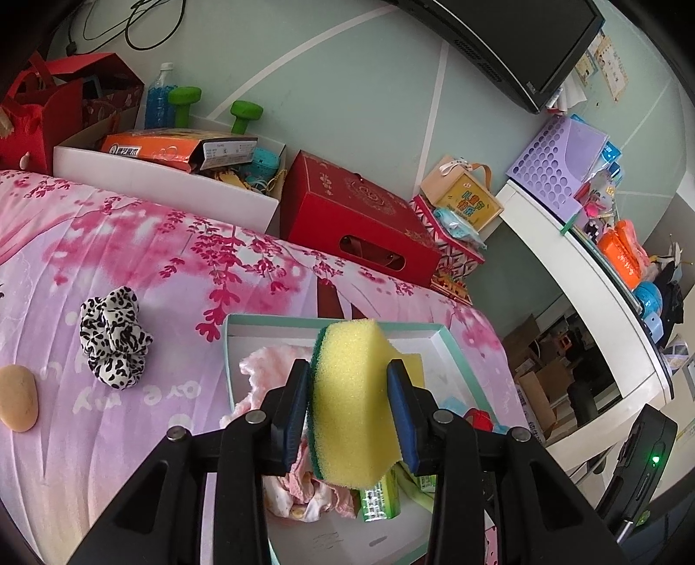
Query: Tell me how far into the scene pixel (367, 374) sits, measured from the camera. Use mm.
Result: 104 millimeters
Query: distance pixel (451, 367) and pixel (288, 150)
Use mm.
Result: 576 millimeters
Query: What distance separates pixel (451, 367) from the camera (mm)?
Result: 343 millimeters
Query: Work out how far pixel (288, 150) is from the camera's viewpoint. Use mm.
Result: 560 millimeters
